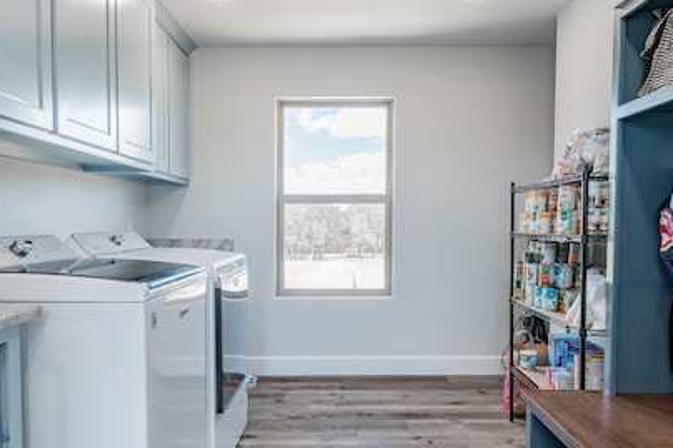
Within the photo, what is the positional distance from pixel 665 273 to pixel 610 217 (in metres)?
0.28

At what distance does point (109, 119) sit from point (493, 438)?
248 cm

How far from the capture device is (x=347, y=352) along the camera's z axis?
3.59 meters

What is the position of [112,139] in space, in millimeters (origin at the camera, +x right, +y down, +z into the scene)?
(-959, -361, 2091)

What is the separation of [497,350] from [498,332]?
0.45ft

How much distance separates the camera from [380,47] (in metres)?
3.56

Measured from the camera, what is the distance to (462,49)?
356cm

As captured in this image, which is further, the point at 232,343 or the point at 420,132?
the point at 420,132

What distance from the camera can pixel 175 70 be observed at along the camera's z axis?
3.20 m

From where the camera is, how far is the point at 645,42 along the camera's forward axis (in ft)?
5.96

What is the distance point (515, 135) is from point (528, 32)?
69cm

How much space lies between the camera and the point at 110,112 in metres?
2.08

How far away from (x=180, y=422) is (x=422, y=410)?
176cm

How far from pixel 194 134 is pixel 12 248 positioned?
1.94m

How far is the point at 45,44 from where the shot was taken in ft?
5.20

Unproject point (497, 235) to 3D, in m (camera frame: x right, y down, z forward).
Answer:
(1.19, 0.09, 3.55)

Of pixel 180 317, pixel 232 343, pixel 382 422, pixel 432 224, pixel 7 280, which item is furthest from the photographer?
pixel 432 224

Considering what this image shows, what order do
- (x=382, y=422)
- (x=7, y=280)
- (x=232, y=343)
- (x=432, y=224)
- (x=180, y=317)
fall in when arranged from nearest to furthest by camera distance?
1. (x=7, y=280)
2. (x=180, y=317)
3. (x=232, y=343)
4. (x=382, y=422)
5. (x=432, y=224)

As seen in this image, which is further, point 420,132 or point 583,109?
point 420,132

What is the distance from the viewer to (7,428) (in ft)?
4.07

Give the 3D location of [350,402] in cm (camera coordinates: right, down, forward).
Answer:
(9, 116, 309)

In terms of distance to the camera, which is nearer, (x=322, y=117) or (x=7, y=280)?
(x=7, y=280)

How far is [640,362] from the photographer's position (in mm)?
1784
